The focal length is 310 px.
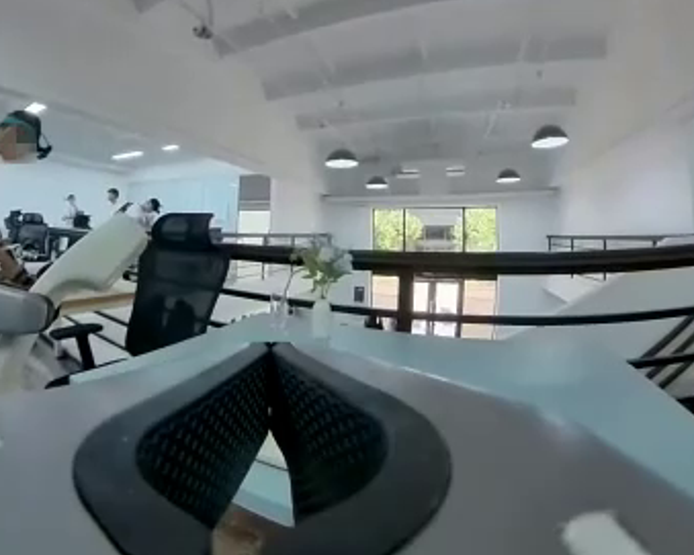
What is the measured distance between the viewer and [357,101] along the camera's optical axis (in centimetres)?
505.8

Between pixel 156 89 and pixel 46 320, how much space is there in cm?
414.2

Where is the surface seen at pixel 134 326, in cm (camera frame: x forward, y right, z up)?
(122.5, -94.3, -27.4)

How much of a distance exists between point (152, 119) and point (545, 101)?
6140 millimetres

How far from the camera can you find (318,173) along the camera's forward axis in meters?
6.829

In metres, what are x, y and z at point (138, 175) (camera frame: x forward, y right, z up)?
(5.064, -4.201, 1.929)

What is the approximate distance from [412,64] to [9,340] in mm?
5282

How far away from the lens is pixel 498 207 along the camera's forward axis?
21.550ft

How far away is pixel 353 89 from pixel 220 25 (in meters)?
2.529

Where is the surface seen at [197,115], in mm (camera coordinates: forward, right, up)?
(3536, -2042, 2214)

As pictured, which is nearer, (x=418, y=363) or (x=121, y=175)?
(x=418, y=363)

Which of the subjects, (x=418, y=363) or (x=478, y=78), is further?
(x=478, y=78)

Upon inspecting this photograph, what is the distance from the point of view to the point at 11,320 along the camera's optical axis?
0.364 ft

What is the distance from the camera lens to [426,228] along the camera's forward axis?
696.6 cm

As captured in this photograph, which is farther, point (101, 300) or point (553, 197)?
point (553, 197)

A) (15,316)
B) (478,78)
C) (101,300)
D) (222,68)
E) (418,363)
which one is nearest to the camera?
(15,316)

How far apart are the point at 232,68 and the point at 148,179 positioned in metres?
2.941

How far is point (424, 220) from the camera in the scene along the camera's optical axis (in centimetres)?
697.0

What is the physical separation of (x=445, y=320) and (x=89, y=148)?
6.180 metres

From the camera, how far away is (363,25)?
3.217 m

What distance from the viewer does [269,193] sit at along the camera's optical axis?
5.867 metres

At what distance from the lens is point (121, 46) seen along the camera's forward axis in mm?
2213

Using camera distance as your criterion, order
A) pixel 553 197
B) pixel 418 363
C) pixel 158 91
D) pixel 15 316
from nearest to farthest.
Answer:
pixel 15 316
pixel 418 363
pixel 158 91
pixel 553 197
